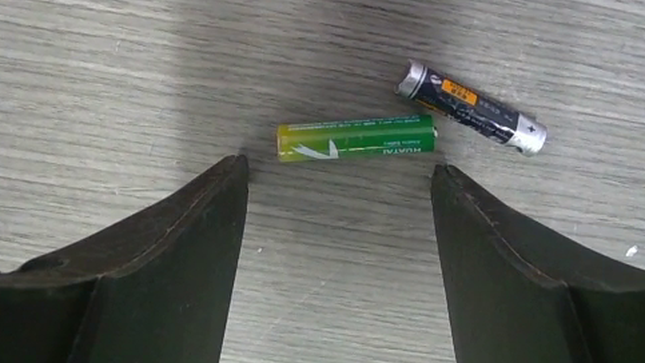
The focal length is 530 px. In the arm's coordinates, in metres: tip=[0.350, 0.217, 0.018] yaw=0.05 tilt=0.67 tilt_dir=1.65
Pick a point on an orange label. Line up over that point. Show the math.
Orange label: at (457, 90)
Where the gripper would land: (338, 170)
Offset right in the picture ≈ 0.031 m
Offset up in the picture ≈ 0.025 m
Picture right, in the arm's axes = (cos(yaw), sin(yaw)) = (cos(0.05), sin(0.05)) = (0.999, 0.050)
Picture up, in the arm's axes = (-sin(yaw), cos(yaw)) = (-0.050, 0.999)
Move = offset right × picture right + offset up × picture up = 0.031 × (0.999, 0.050) + 0.025 × (-0.050, 0.999) = (0.030, 0.027) m
Goal = tip + move = (0.350, 0.217) + (0.030, 0.027) = (0.380, 0.244) m
Length of the move = √(0.030² + 0.027²) = 0.040 m
Lined up before the move (within 0.02 m)? 0.040 ≥ 0.02, so no
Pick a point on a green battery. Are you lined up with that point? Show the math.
Green battery: at (357, 140)
Where the gripper would land: (338, 170)
Offset right in the picture ≈ 0.005 m
Offset up in the picture ≈ 0.012 m
Picture right, in the arm's axes = (cos(yaw), sin(yaw)) = (cos(0.05), sin(0.05)) = (0.999, 0.050)
Picture up, in the arm's axes = (-sin(yaw), cos(yaw)) = (-0.050, 0.999)
Move = offset right × picture right + offset up × picture up = 0.005 × (0.999, 0.050) + 0.012 × (-0.050, 0.999) = (0.004, 0.012) m
Goal = tip + move = (0.350, 0.217) + (0.004, 0.012) = (0.354, 0.229) m
Length of the move = √(0.004² + 0.012²) = 0.013 m
Lined up (within 0.02 m)? 0.013 < 0.02, so yes
